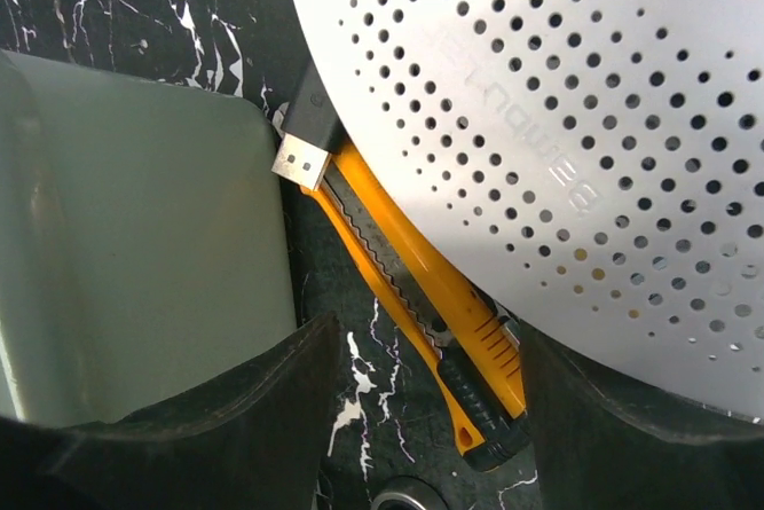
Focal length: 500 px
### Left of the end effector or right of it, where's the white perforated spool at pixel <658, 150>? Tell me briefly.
My answer: right.

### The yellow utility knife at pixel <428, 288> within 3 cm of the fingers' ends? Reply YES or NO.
YES.

